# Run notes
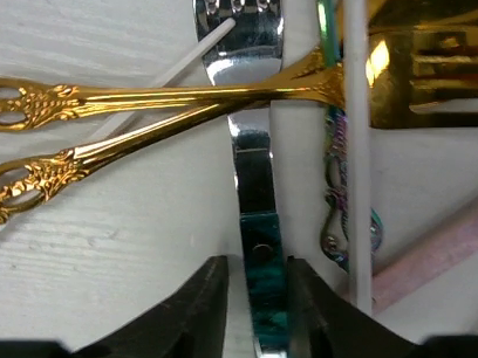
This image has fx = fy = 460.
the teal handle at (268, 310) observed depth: 14.6 cm
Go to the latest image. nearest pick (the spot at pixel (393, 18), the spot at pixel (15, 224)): the spot at pixel (393, 18)
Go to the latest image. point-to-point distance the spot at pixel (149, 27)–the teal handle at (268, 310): 9.2 cm
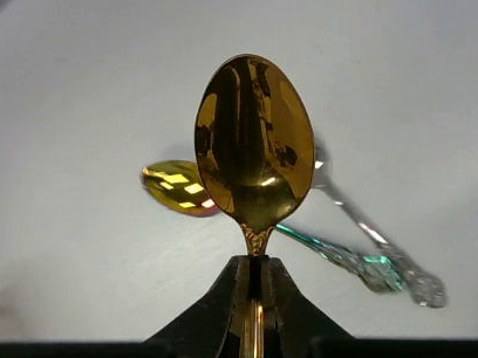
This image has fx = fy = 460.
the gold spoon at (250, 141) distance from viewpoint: 12.5 cm
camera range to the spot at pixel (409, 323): 30.2 cm
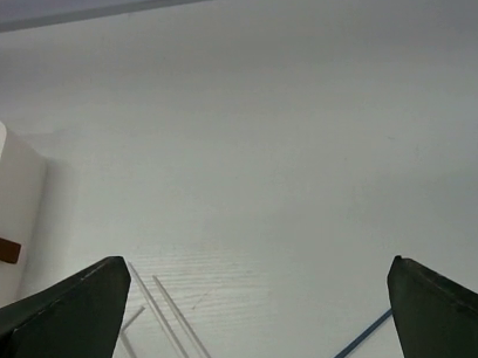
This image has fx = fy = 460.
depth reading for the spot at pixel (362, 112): 50.4 cm
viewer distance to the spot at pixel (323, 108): 51.7 cm
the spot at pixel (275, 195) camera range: 47.9 cm
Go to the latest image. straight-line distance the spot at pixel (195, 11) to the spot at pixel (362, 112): 27.5 cm
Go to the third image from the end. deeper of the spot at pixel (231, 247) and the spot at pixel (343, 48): the spot at pixel (231, 247)
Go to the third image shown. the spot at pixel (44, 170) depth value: 55.4 cm
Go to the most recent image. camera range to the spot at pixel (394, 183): 45.9 cm
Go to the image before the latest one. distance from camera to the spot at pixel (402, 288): 30.6 cm
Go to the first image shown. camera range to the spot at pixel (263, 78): 13.2 cm
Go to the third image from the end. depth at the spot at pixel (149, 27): 13.1 cm
